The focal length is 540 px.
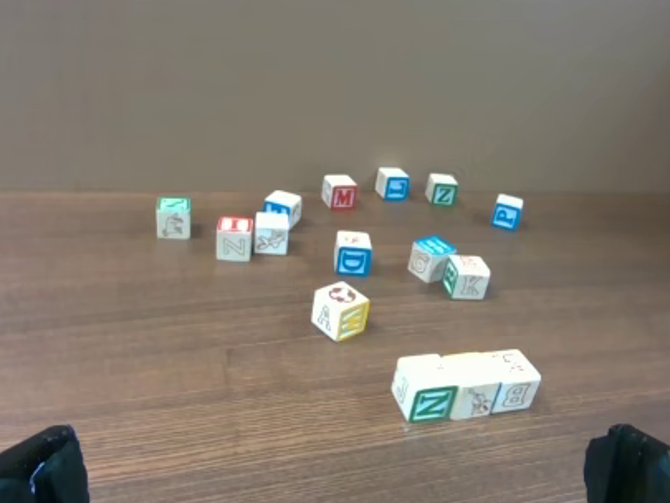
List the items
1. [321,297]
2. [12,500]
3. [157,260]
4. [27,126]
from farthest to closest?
[27,126] > [157,260] > [321,297] > [12,500]

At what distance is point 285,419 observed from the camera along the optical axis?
328 millimetres

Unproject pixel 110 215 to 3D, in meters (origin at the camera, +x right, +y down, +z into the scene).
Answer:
(-0.223, -0.035, 0.537)

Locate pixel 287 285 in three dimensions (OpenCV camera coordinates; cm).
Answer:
(-4.1, 2.9, 46.1)

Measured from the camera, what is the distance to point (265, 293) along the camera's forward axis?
1.459 ft

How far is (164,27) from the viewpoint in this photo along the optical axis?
0.530 meters

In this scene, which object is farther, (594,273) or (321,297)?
(594,273)

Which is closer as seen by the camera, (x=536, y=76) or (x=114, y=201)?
(x=114, y=201)

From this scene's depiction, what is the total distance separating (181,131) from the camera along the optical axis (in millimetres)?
581

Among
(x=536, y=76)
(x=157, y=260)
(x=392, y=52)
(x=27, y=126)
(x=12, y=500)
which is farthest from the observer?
(x=536, y=76)

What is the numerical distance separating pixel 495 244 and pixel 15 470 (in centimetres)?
55.3

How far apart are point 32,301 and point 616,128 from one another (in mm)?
739

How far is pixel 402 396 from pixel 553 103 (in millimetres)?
515

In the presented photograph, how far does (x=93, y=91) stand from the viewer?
21.22 inches

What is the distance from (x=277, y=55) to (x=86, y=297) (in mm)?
316

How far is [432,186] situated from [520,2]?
23.1 centimetres

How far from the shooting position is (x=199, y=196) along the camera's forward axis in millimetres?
600

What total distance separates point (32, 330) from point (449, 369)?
286 millimetres

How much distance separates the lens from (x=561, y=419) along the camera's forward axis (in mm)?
355

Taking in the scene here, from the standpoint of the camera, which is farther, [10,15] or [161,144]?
[161,144]

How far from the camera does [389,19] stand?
23.10 inches

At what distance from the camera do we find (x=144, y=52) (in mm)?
535

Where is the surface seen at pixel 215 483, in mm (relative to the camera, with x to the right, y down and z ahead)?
(-63, 124, 283)
